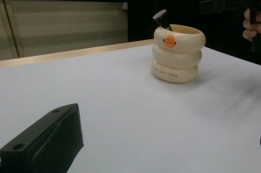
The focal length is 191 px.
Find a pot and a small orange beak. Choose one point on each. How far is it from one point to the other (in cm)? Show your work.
Pot: pixel (178, 51), depth ≈ 35.1 cm
Small orange beak: pixel (169, 41), depth ≈ 34.0 cm
Difference across the image ≈ 2.4 cm
Depth difference = 35.1 - 34.0 = 1.1 cm
Distance = sqrt(difference across the image^2 + depth difference^2) = sqrt(2.4^2 + 1.1^2) = 2.6 cm
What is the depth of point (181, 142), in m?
0.25
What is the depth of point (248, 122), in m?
0.30
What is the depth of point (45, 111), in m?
0.27
